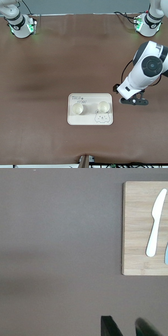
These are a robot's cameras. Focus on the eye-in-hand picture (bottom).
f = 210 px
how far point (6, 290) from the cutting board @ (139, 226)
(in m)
approx. 0.378 metres
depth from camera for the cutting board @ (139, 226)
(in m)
approx. 0.561 metres
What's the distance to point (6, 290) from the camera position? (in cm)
approx. 54.3 centimetres
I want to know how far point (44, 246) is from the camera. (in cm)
approx. 54.5 centimetres
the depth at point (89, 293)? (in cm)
approx. 57.5 centimetres
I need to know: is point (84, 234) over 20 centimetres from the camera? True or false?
true
